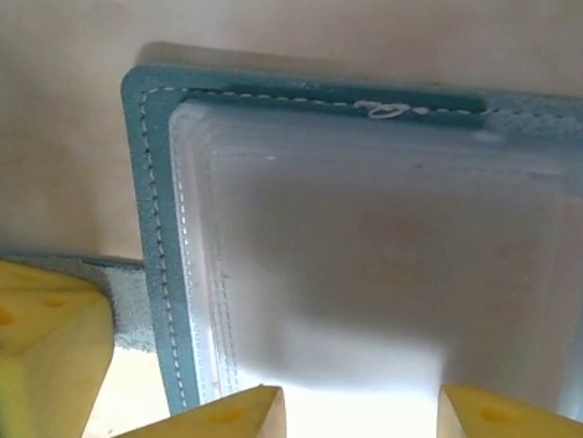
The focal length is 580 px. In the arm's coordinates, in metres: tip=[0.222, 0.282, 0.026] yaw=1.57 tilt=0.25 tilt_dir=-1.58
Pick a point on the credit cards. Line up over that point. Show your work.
Credit cards: at (454, 260)
Spot straight below the gripper: (374, 375)
Gap right in the image ~ 0.012 m
Gap up in the image ~ 0.024 m
Image right, in the arm's axes = (cos(yaw), sin(yaw)) = (cos(1.57), sin(1.57)) = (0.001, 1.000)
Image up, in the arm's axes = (-sin(yaw), cos(yaw)) = (-1.000, 0.001)
Move = gap right * image right + gap up * image up = 0.012 * (0.001, 1.000) + 0.024 * (-1.000, 0.001) = (-0.024, 0.012) m
Target = tip + move = (0.222, 0.282) + (-0.024, 0.012) = (0.198, 0.294) m
Distance to move = sqrt((-0.024)**2 + 0.012**2) = 0.027 m
Lined up before moving (within 0.02 m)? 0.027 >= 0.02, so no
